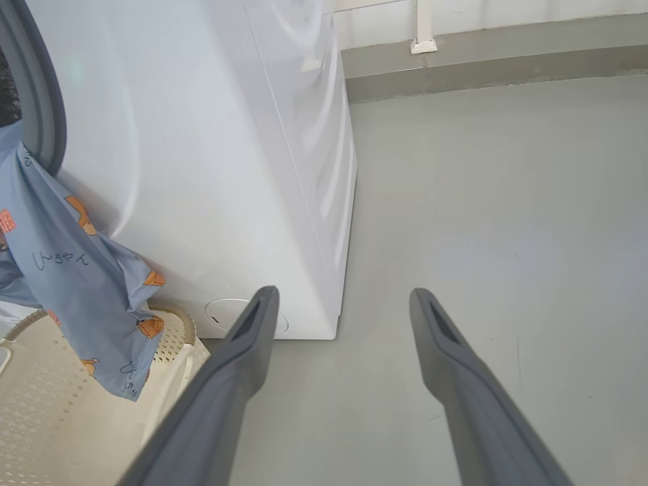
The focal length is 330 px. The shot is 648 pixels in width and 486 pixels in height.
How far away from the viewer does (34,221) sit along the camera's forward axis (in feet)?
0.967

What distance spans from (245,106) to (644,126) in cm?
83.4

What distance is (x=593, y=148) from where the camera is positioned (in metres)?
0.619

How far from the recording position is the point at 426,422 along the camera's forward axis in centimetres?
37.8

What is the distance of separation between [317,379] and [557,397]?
0.945 feet

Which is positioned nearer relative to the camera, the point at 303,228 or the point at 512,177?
the point at 303,228

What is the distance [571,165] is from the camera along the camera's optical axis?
60.2 cm

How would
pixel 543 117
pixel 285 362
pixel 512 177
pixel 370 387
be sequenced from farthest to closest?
pixel 543 117
pixel 512 177
pixel 285 362
pixel 370 387

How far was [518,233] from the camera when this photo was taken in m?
0.529

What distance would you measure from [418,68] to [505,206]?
458 mm

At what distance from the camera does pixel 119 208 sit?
12.28 inches

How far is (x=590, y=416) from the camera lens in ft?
1.123

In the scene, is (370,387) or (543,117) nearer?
(370,387)

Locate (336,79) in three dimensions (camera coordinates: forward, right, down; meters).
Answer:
(0.500, 0.020, -0.248)

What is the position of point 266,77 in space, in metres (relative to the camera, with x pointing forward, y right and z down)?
(0.241, -0.041, -0.120)

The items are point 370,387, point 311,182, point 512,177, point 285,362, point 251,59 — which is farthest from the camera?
point 512,177

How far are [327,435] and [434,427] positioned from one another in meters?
0.126

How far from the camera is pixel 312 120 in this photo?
0.363 meters

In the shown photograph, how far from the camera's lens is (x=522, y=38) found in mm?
837

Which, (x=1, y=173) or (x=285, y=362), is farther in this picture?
(x=285, y=362)

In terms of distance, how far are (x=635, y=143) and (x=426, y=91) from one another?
1.524 feet

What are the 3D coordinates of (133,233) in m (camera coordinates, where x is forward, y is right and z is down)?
(0.327, -0.185, -0.009)

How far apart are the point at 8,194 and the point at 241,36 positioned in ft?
0.843
